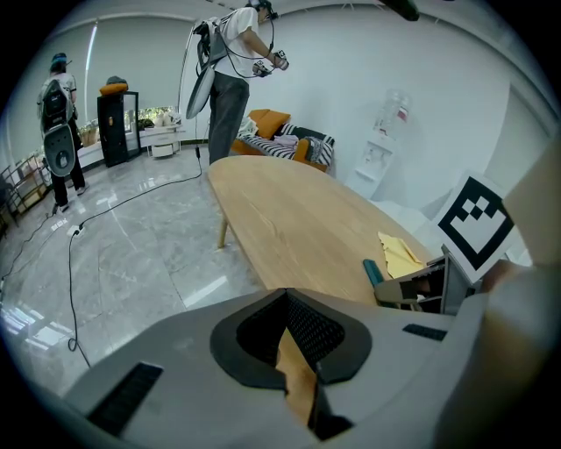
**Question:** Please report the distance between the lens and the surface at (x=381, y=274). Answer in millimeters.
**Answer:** 182 millimeters.

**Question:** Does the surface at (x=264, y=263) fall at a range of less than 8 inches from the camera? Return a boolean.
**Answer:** True

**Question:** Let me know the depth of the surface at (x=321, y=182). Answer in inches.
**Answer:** 17.8 inches.

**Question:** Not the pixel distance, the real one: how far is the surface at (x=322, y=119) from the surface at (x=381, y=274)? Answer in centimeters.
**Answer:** 180.0 centimeters.

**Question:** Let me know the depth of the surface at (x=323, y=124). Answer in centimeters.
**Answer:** 135.0 centimeters.

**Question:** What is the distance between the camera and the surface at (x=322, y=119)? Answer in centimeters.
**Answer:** 132.7 centimeters.

